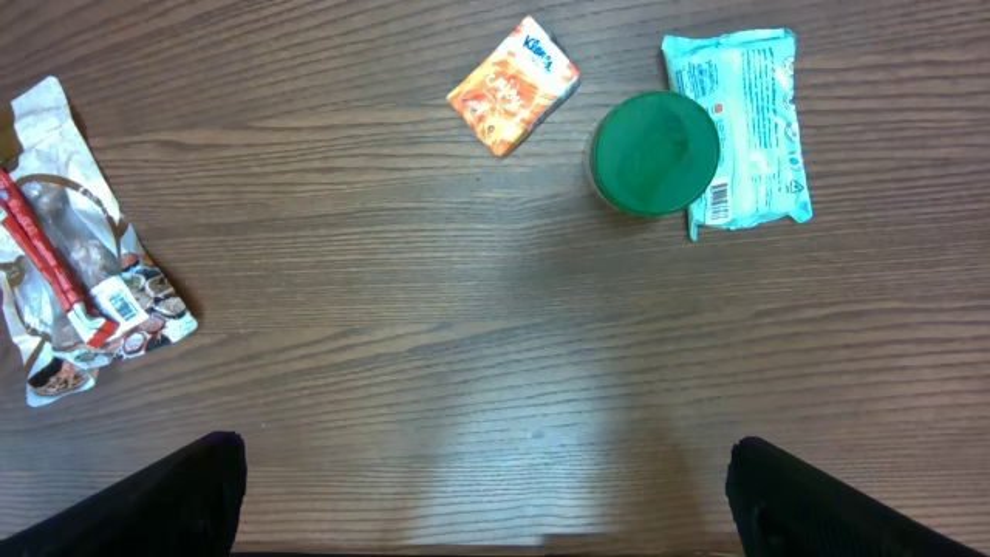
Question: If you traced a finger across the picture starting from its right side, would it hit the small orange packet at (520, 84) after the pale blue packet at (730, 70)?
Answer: yes

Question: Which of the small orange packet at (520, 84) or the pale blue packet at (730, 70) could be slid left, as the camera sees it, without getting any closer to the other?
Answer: the small orange packet

